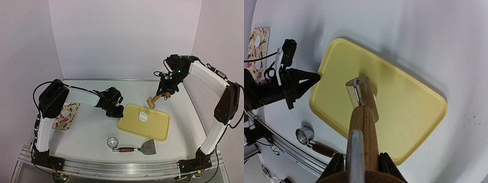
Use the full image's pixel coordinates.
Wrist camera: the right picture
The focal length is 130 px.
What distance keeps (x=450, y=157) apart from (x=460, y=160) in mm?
37

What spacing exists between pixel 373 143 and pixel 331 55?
0.270 metres

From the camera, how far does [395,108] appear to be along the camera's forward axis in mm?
280

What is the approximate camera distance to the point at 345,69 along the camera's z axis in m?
0.305

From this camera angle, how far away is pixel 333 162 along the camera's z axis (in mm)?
77

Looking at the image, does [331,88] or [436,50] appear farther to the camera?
[331,88]

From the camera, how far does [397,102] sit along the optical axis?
0.275 metres

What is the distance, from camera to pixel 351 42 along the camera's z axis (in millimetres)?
283

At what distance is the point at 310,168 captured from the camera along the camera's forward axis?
434 mm

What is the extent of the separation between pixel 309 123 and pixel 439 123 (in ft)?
1.214

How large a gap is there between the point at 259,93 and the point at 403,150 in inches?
14.16

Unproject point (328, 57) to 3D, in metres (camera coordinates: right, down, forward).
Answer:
(-0.086, -0.087, 0.315)

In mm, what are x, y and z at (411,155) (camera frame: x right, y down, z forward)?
(118, 156, 282)

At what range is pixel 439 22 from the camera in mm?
210

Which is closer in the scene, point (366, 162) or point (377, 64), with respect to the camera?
point (366, 162)

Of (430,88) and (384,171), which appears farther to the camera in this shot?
(430,88)

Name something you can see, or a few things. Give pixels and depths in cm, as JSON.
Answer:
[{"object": "rolling pin", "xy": [362, 125], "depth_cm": 10.4}]

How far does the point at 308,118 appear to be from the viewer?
389mm
